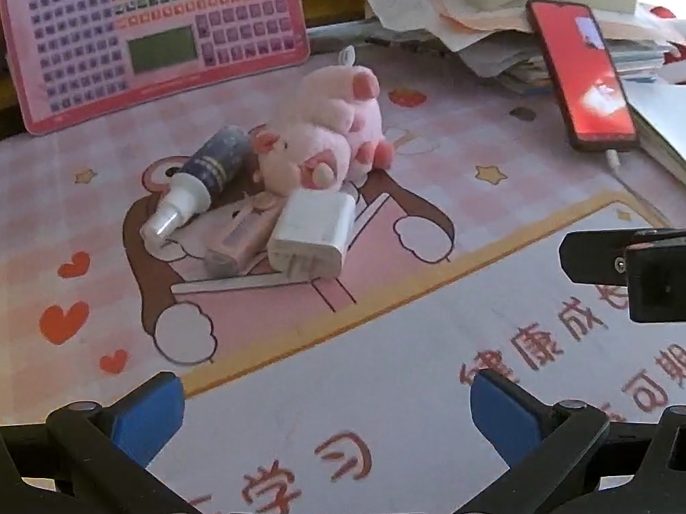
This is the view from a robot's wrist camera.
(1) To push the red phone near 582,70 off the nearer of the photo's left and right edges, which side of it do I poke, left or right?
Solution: Left.
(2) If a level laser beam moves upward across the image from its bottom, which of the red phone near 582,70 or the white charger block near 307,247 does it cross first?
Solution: The white charger block.
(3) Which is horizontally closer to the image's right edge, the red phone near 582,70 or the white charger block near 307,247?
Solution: The red phone.
